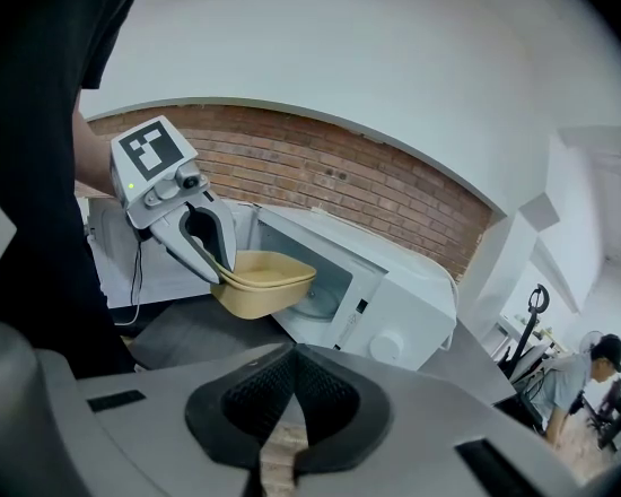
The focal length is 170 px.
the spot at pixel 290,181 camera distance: 852 mm
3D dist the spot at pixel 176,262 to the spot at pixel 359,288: 384 mm
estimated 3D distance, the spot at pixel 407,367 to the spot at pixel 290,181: 873 mm
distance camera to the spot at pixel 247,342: 319 mm
